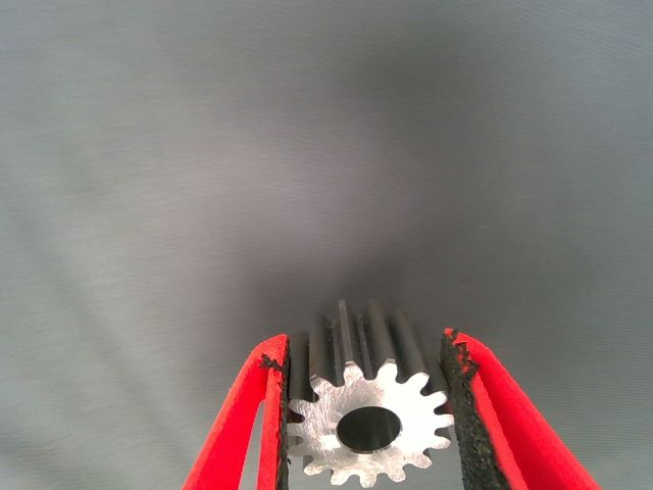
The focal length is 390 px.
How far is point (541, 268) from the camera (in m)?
0.124
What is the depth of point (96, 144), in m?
0.099
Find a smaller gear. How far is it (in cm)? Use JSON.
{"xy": [369, 413], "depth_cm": 8.6}
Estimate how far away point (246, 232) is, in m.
0.109
